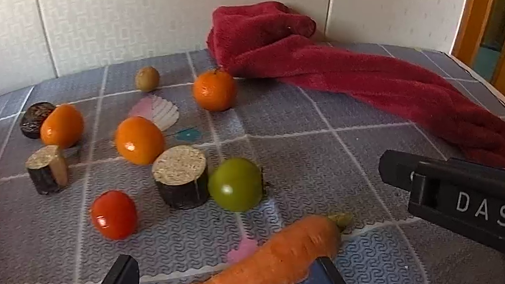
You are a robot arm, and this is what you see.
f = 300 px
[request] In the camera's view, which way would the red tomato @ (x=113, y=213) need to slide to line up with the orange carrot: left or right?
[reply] right
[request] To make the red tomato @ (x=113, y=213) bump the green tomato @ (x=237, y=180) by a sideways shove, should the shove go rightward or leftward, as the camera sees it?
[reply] rightward
